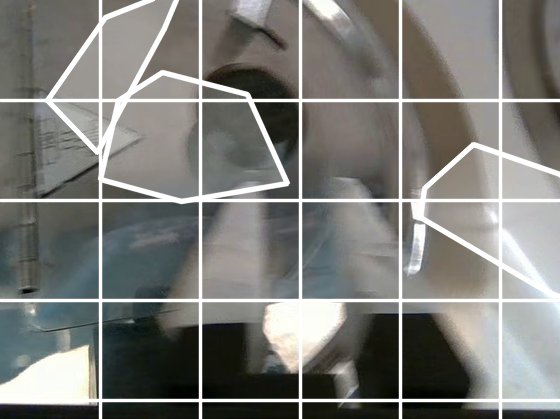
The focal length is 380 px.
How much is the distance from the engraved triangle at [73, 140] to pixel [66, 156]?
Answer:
0.008 meters
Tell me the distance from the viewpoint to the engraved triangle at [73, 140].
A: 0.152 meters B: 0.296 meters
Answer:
A
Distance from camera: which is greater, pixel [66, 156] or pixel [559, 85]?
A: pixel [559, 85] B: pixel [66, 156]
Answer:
A
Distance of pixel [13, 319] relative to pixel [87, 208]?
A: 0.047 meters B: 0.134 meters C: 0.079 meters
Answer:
A
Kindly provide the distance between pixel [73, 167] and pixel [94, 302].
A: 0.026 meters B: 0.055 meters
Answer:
B
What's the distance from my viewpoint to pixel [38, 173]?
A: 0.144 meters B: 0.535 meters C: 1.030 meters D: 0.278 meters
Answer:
A
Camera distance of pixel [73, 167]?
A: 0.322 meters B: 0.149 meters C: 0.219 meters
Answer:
B
